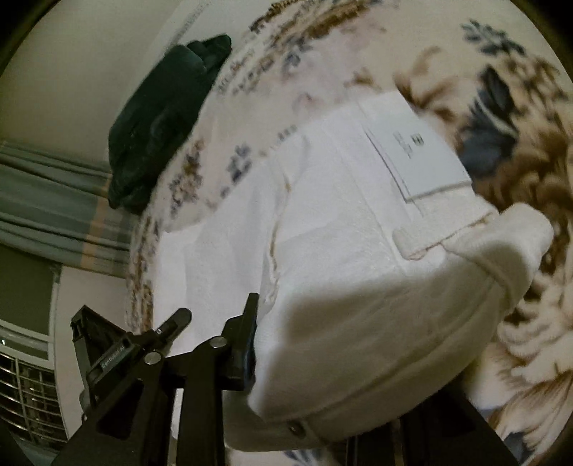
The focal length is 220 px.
From the camera, how far is the spot at (233, 356)?
=> 8.1 cm
What is the distance between the camera and the spot at (241, 384)?
=> 7.1 cm
Next, the distance between the spot at (241, 384) and the spot at (201, 366).
=> 1.6 cm
Would the spot at (172, 371) be more than 20 cm from the camera in this shot? Write 1 for yes and 0 for no.
=> 0
Tell me the distance from the viewpoint to the spot at (201, 366).
=> 6.9 cm
If you stretched a string from the spot at (233, 356) straight to the spot at (172, 371), how long would it be?
=> 2.8 cm
